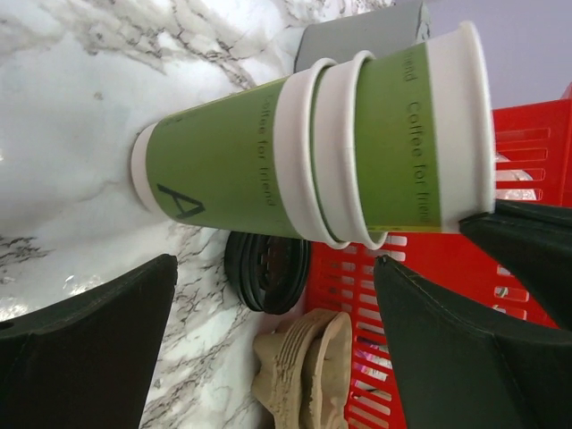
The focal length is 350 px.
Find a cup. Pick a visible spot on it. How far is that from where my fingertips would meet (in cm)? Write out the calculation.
Where the fingertips would meet: at (273, 263), depth ≈ 14.9 cm
Cup: at (425, 136), depth ≈ 11.7 cm
Forward = object depth - fingertip depth = 11.7 - 14.9 = -3.2 cm
Right of the fingertips ≈ 5.2 cm
Down from the fingertips ≈ -4.6 cm
Straight-line distance = √(forward² + right² + down²) = √((-3.2)² + 5.2² + (-4.6)²) = 7.6 cm
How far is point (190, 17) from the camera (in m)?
0.22
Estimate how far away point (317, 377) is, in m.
0.27
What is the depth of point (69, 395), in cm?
7.7
